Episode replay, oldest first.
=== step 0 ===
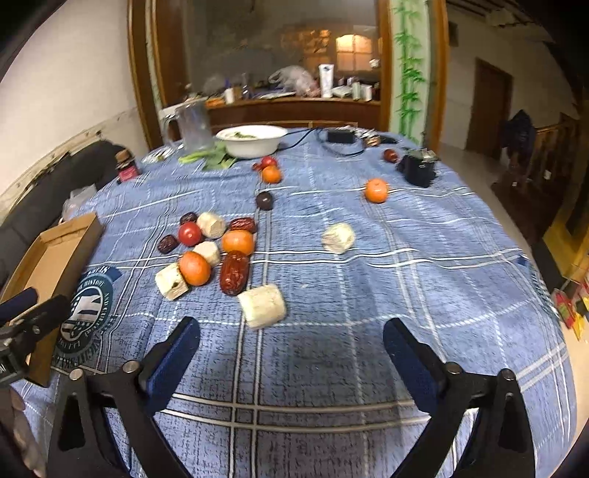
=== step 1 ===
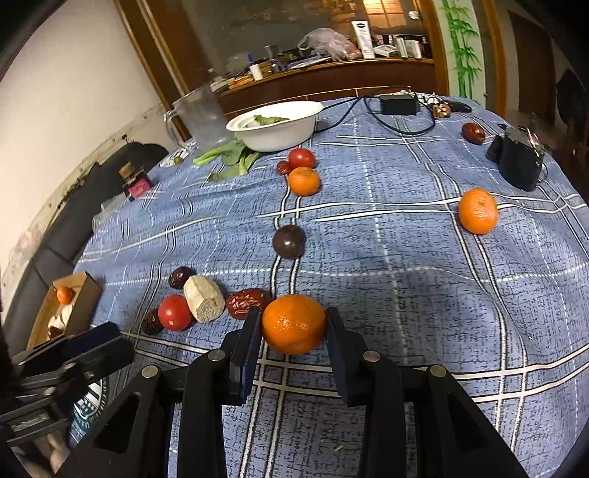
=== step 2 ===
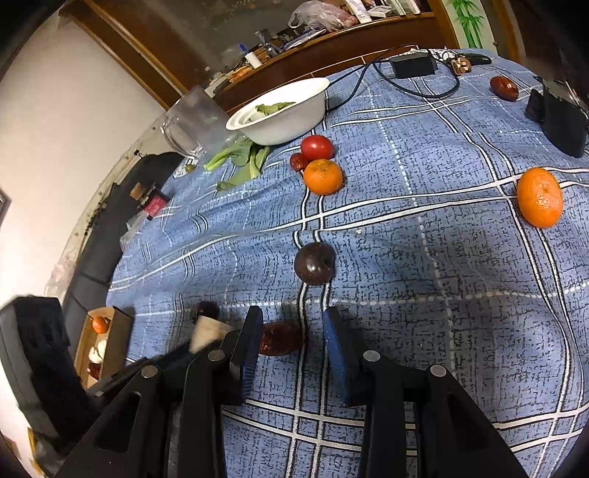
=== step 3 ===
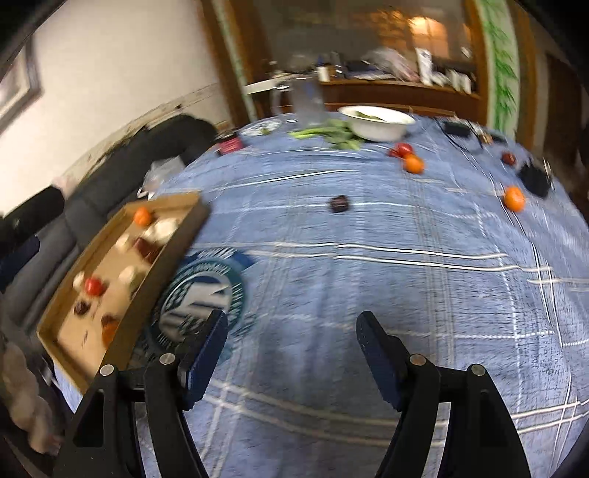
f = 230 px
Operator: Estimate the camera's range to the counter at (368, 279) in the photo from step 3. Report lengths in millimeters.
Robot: 191 millimeters
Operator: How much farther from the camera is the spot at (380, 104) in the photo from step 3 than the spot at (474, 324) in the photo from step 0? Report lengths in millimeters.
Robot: 611 millimeters
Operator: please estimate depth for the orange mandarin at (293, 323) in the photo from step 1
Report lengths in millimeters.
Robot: 101 millimeters
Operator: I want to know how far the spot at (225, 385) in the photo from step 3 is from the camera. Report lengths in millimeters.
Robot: 149 millimeters
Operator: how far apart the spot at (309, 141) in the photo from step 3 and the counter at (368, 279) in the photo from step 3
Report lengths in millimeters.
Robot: 368 millimeters
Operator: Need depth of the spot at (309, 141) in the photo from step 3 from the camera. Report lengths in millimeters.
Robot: 444 millimeters
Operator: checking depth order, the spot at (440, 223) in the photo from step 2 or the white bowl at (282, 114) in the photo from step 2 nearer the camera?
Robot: the spot at (440, 223) in the photo from step 2
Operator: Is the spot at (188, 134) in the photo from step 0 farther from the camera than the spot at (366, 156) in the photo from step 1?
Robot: yes
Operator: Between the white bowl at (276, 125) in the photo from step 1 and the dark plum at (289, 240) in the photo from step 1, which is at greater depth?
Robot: the white bowl
